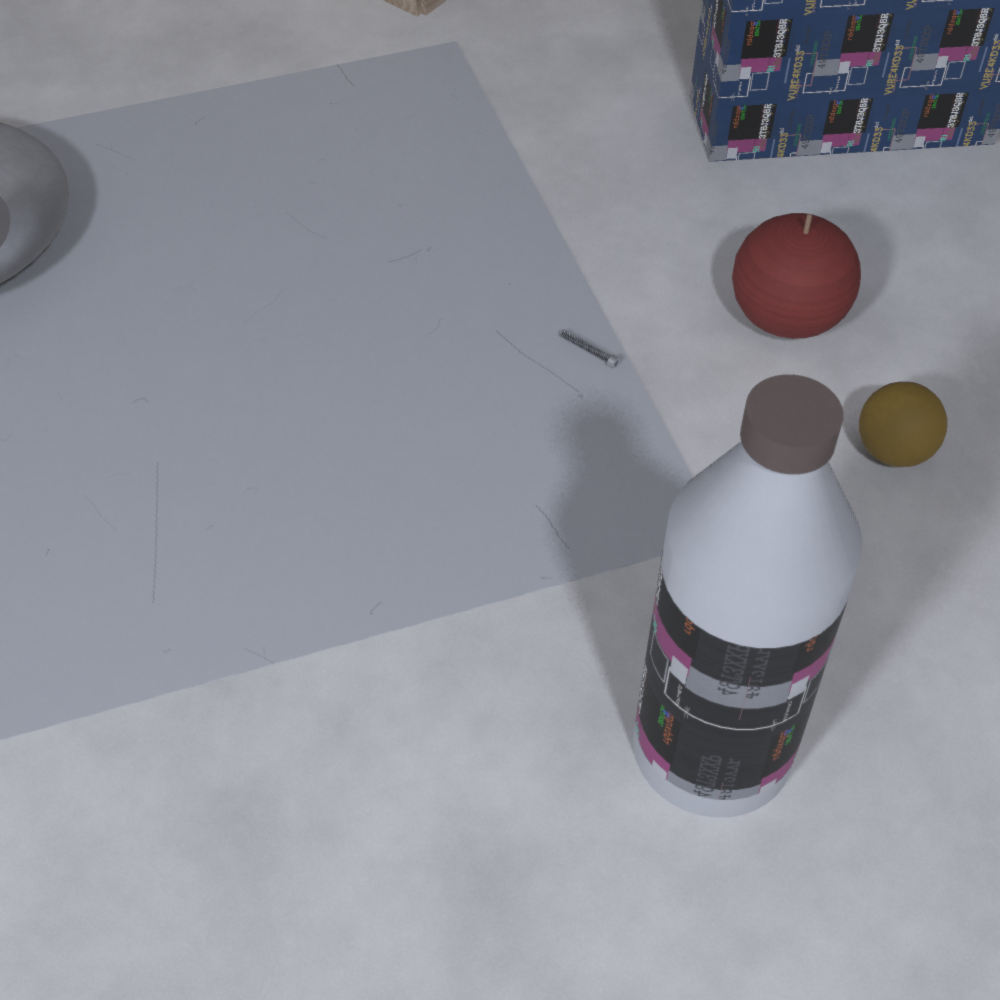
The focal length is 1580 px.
| lens-to-ball distance | 28.0 inches |
| the bolt compared to the bottle, nearer | the bottle |
| the ball real width | 1.5 inches |
| gripper opening for the bottle | 2.5 inches |
